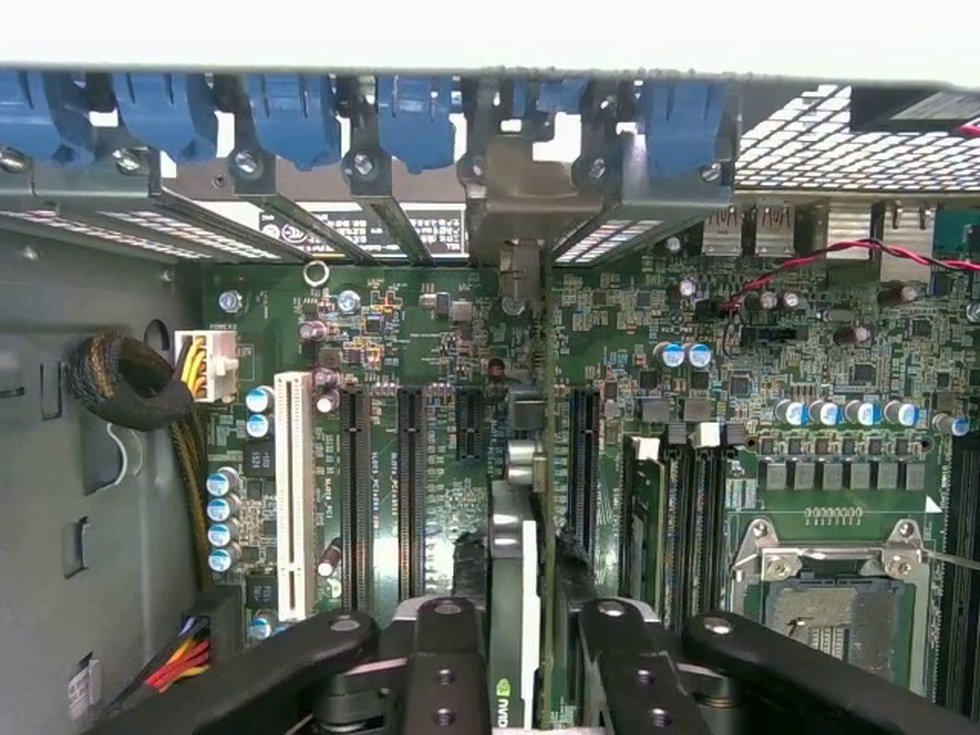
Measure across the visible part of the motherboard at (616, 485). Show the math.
Actual size ≈ 26.9 cm
Edges: (214, 494), (949, 478)
Size in the image = √((949 − 214)² + (494 − 478)²) = 735 px
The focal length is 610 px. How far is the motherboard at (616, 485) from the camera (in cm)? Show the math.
Depth = focal length × actual size ÷ size in the image = 610 × 26.9 ÷ 735 = 22.3 cm
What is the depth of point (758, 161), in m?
0.151
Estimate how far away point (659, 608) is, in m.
0.218
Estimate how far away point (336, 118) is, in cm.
9.7
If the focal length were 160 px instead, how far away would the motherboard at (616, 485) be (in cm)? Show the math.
Depth = focal length × actual size ÷ size in the image = 160 × 26.9 ÷ 735 = 5.9 cm
